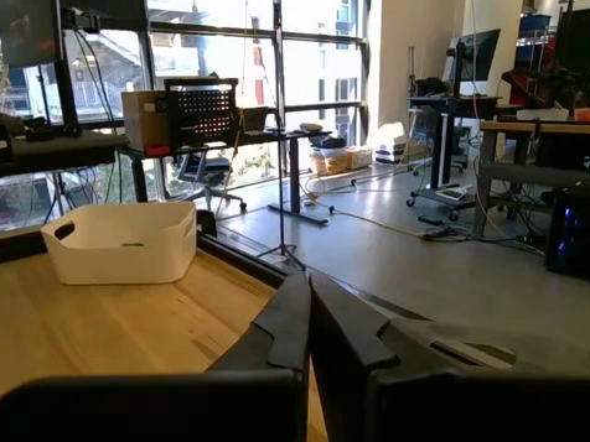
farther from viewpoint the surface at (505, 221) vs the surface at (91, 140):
surface at (505, 221)
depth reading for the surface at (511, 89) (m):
3.06
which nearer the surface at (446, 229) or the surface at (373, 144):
surface at (446, 229)
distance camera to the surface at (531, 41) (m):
3.58
